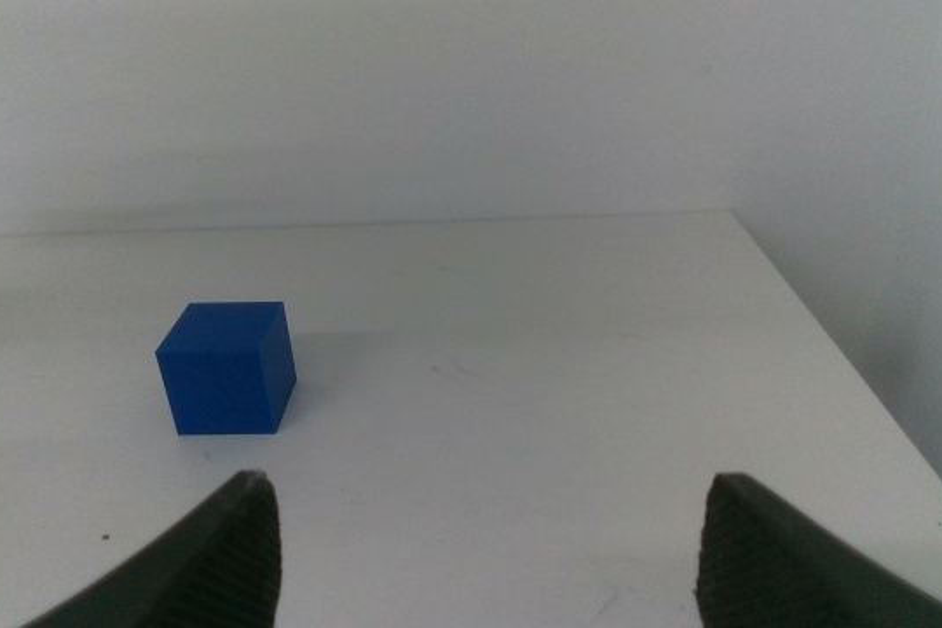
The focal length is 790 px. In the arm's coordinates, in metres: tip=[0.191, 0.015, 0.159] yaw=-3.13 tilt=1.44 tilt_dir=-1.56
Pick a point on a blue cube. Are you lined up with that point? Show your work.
Blue cube: pixel (227, 368)
Spot straight below the gripper: below the picture
Gap right in the picture ≈ -0.120 m
Gap up in the picture ≈ 0.241 m
Picture right, in the arm's axes = (cos(yaw), sin(yaw)) = (cos(-3.13), sin(-3.13)) = (-1.000, -0.012)
Picture up, in the arm's axes = (-sin(yaw), cos(yaw)) = (0.012, -1.000)
Move = gap right × picture right + gap up × picture up = -0.120 × (-1.000, -0.012) + 0.241 × (0.012, -1.000) = (0.123, -0.240) m
New position = tip + move = (0.191, 0.015) + (0.123, -0.240) = (0.314, -0.225) m
Length of the move = √(0.123² + (-0.240)²) = 0.270 m
Lined up (within 0.02 m)? 0.270 ≥ 0.02, so no
